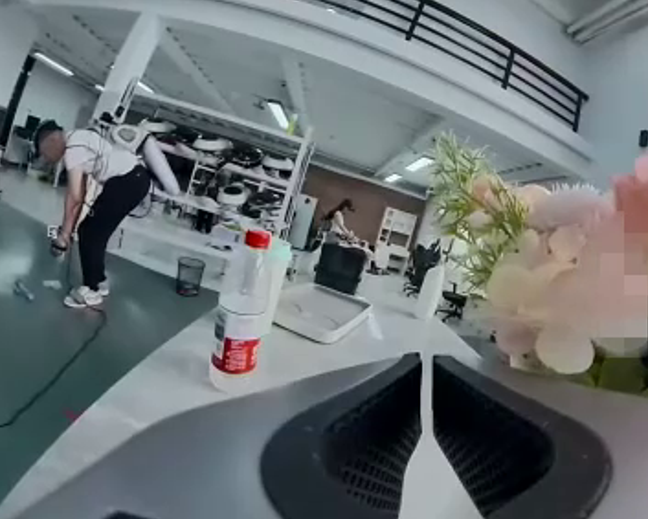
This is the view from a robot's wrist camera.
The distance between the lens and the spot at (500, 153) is 3.15 m.
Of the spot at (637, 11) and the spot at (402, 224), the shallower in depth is the spot at (637, 11).
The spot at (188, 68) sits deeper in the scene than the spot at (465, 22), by 1.11 m.
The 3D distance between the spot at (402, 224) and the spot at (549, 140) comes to 4.07 m.
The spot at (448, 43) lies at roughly 2.37 m from the camera.
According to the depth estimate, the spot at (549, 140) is 2.35 m from the camera.
